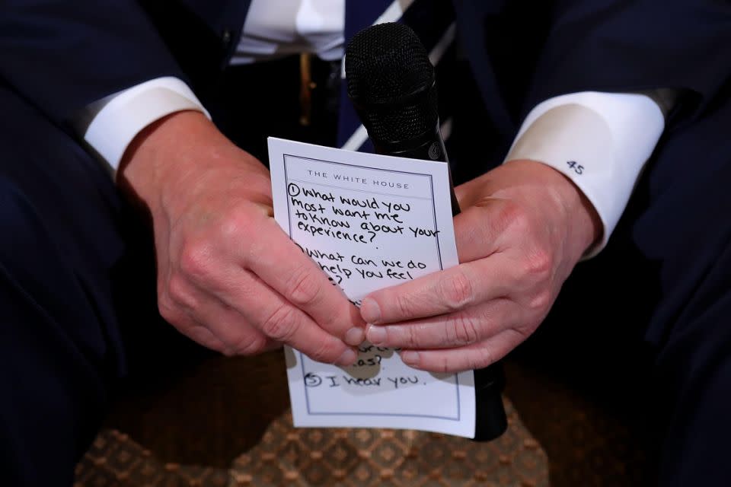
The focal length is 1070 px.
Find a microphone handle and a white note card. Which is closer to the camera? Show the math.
Microphone handle: pixel (493, 371), depth ≈ 68.5 cm
White note card: pixel (367, 259), depth ≈ 60.9 cm
Depths: 60.9 < 68.5
Answer: white note card
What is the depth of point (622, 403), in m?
0.807
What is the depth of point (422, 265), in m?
0.610
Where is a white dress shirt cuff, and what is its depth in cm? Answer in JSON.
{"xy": [594, 146], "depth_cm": 71.7}
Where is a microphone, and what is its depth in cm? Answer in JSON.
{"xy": [412, 135], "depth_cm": 55.8}
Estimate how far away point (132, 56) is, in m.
0.766
